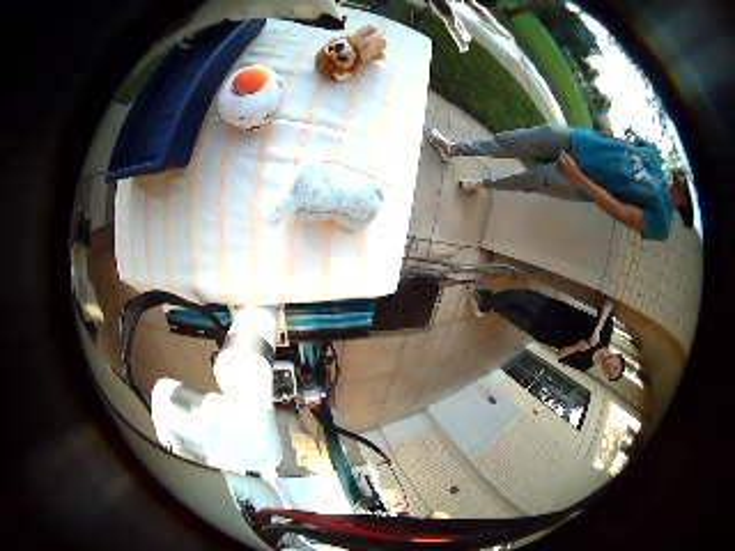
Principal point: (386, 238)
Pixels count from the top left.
Find the depth of point (341, 391). Answer: Roughly 1.38 m.
Find the depth of point (416, 145). Answer: Roughly 0.32 m.
Find the depth of point (453, 292). Answer: Roughly 1.60 m.
Find the depth of point (258, 269). Answer: Roughly 0.26 m.
Find the depth of point (483, 391). Answer: Roughly 2.52 m.
